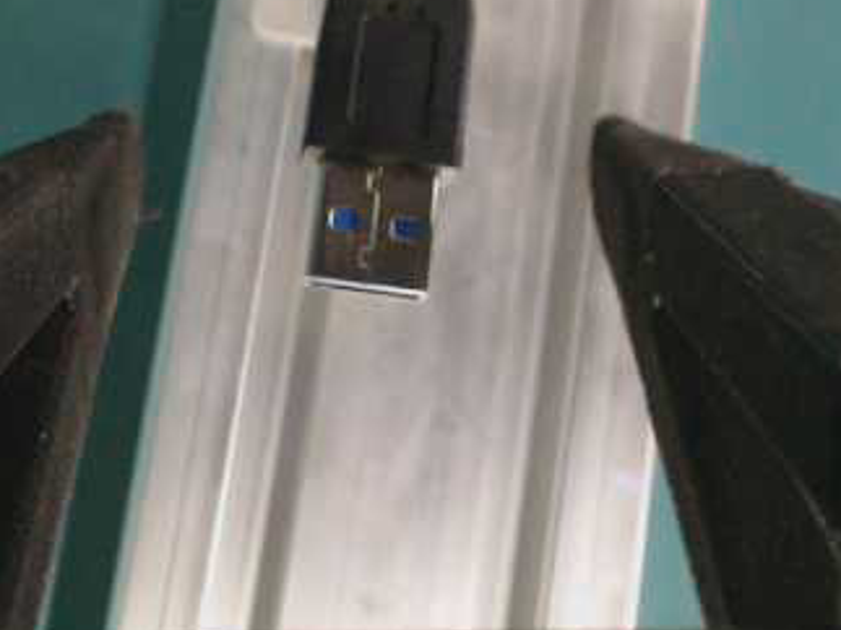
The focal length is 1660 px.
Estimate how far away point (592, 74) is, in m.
0.21
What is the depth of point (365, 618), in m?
0.20
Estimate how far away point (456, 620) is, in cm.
19.9
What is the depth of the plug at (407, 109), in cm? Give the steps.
Real span ~ 1.4 cm
Opposite edges: (310, 97), (462, 117)
Span in pixels = sqrt((462 - 310)**2 + (117 - 97)**2) = 153 px
Depth = focal length * real span / span in pixels = 1660 * 1.4 / 153 = 15.2 cm
